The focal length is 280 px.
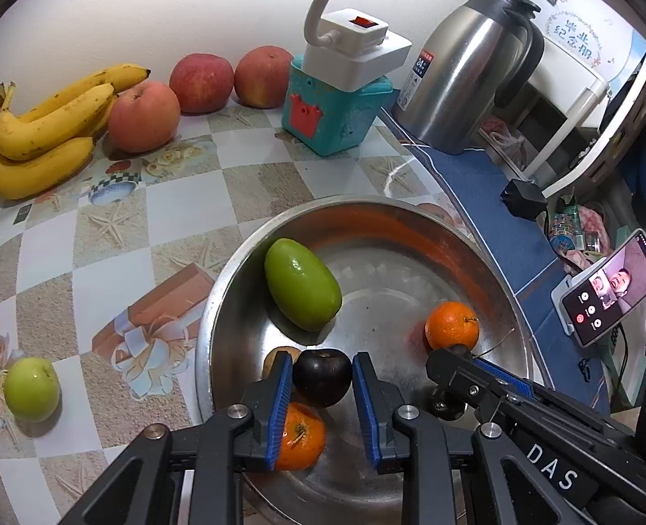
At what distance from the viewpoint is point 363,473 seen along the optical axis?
0.435 feet

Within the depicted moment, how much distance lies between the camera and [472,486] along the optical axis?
2.03 inches

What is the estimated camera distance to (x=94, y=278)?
14.5cm

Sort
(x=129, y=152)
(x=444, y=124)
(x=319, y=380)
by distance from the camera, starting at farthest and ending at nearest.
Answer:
1. (x=444, y=124)
2. (x=129, y=152)
3. (x=319, y=380)

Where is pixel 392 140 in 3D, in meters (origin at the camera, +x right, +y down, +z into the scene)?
(0.087, -0.155, 0.319)

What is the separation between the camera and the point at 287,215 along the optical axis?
171 millimetres

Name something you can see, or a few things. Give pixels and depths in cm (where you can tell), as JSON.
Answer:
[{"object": "steel kettle", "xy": [463, 67], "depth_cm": 25.3}, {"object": "dark cherry", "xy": [322, 381], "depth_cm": 11.4}, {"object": "steel bowl", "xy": [223, 293], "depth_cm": 13.7}, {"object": "teal box", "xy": [333, 113], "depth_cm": 21.7}, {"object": "phone", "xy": [603, 293]}, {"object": "green apple", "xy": [32, 388]}]

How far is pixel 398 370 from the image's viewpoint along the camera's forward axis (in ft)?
0.571

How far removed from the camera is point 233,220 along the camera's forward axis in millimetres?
197

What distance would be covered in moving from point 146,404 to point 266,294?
4.00 inches

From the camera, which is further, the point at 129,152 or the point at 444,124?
the point at 444,124

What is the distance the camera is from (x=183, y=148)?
0.224 meters

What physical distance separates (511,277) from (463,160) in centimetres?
19.4

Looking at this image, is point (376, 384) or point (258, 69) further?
point (258, 69)

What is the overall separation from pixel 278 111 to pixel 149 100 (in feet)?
0.511

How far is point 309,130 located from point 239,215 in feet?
0.370

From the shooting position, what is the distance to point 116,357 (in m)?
0.128

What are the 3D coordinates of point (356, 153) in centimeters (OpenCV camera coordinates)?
(3.5, -11.7, 28.1)
